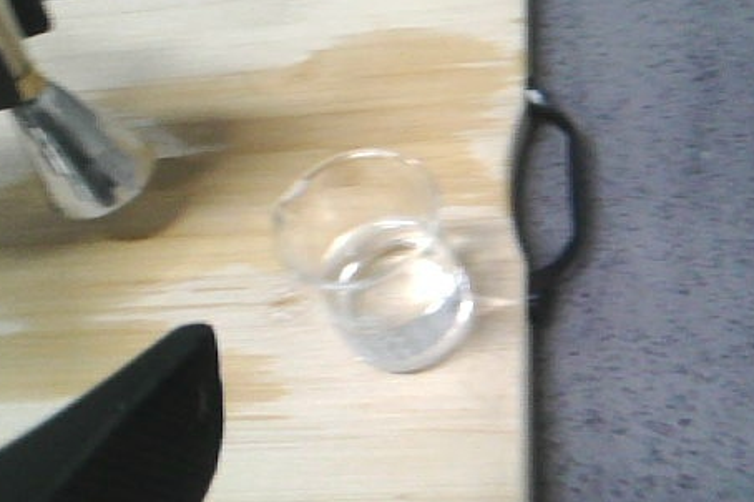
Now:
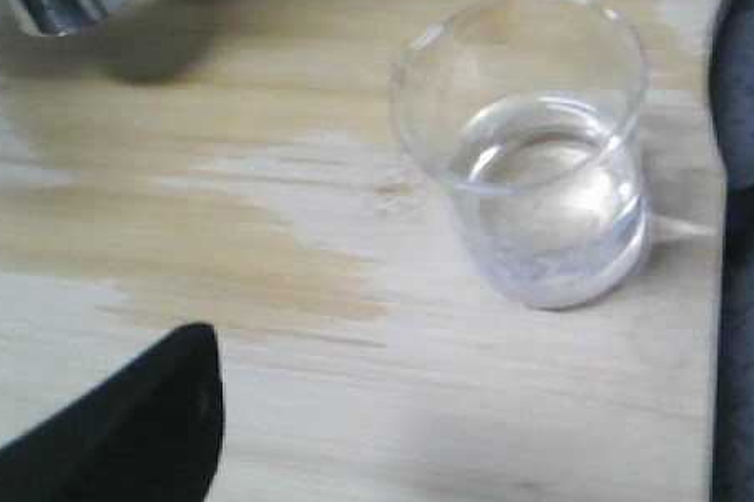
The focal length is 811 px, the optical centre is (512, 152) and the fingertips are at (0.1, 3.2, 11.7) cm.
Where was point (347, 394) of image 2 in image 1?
[264, 455]
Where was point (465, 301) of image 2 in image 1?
[346, 376]
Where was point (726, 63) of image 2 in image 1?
[526, 182]
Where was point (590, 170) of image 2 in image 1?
[420, 266]
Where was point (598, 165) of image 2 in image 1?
[425, 262]
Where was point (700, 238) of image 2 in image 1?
[508, 308]
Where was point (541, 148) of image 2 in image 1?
[389, 257]
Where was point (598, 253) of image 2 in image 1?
[436, 325]
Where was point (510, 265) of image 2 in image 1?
[374, 342]
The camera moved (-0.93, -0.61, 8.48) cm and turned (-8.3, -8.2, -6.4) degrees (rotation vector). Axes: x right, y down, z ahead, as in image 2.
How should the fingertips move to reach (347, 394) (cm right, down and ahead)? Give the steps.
Same point in image 1: (264, 455)
Lens distortion: small
Without the rotation = (264, 455) rotated by (8.3, 8.2, 6.4) degrees = (370, 299)
Parallax in y = 299 - 394 = -95 px
Pixels from centre = 299 - 152 = 147 px
Depth = (focal length · move down - pixels from centre · move ahead) / parallax = (811 · (-0.61) - 147 · 8.48) / (-95) = (-494.71 - 1246.56) / (-95) = -1741.27 / (-95) = 18.3 cm
Right of the camera = (x - centre x) · depth / focal length = (347 - 512) · 18.3 / 811 = -3.7 cm
Down from the camera = (y - centre y) · depth / focal length = (394 - 152) · 18.3 / 811 = 5.5 cm
Offset = (right, down, depth) - fingertips = (-3.7, 5.5, 18.3) - (0.1, 3.2, 11.7) = (-3.8, 2.3, 6.6) cm
Would the fingertips close on that exact spot? no
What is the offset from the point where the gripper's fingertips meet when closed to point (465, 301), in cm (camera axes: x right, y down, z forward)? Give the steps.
Same point in image 1: (346, 376)
Lens distortion: small
Without the rotation = (346, 376) rotated by (8.3, 8.2, 6.4) degrees = (451, 238)
Parallax in y = 238 - 301 = -63 px
Pixels from centre = 238 - 152 = 86 px
Depth = (focal length · move down - pixels from centre · move ahead) / parallax = (811 · (-0.61) - 86 · 8.48) / (-63) = (-494.71 - 729.28) / (-63) = -1223.99 / (-63) = 19.4 cm
Right of the camera = (x - centre x) · depth / focal length = (465 - 512) · 19.4 / 811 = -1.1 cm
Down from the camera = (y - centre y) · depth / focal length = (301 - 152) · 19.4 / 811 = 3.6 cm
Offset = (right, down, depth) - fingertips = (-1.1, 3.6, 19.4) - (0.1, 3.2, 11.7) = (-1.2, 0.4, 7.7) cm
Would the fingertips close on that exact spot? no
